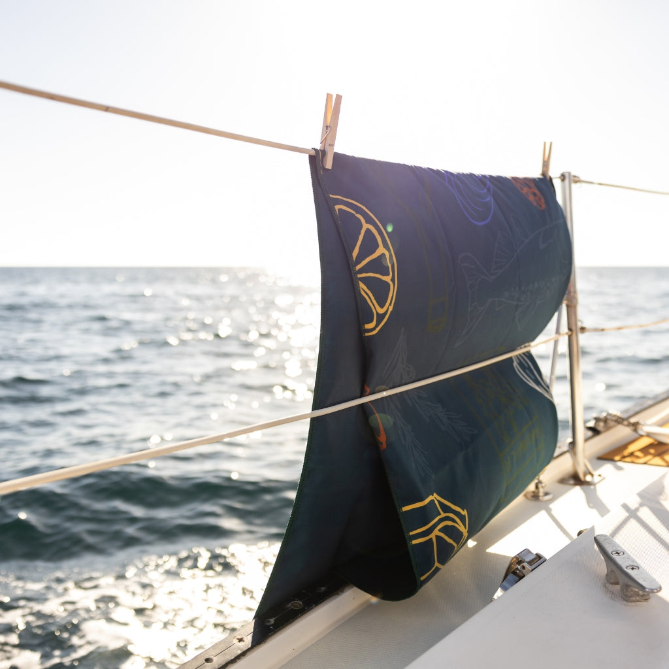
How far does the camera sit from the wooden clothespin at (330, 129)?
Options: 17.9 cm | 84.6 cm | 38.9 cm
84.6 cm

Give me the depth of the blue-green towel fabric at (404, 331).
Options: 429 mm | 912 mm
912 mm

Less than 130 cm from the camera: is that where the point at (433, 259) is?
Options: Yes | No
Yes

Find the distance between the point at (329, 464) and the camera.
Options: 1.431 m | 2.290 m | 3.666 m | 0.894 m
0.894 m

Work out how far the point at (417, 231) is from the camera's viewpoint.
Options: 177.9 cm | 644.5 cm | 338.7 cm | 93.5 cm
93.5 cm

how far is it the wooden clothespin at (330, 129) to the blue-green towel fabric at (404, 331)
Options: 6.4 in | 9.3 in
9.3 in

